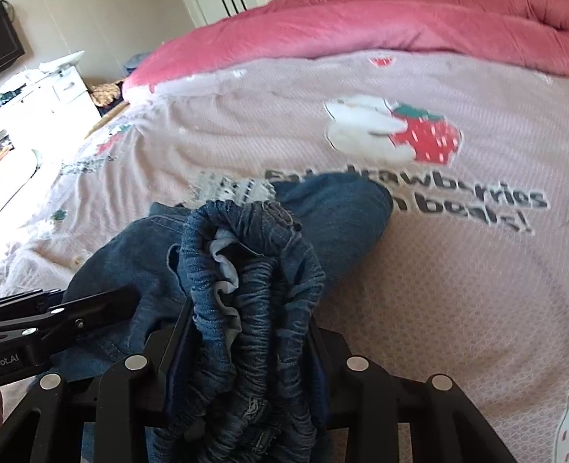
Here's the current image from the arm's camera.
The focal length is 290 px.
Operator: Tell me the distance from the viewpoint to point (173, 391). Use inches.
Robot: 2.6
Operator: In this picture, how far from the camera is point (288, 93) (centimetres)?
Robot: 39.7
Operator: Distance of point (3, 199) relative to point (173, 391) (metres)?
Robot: 1.518
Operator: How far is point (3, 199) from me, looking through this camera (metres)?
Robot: 0.879
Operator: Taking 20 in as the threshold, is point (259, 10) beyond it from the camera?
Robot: yes
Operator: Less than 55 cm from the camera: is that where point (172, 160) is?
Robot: yes
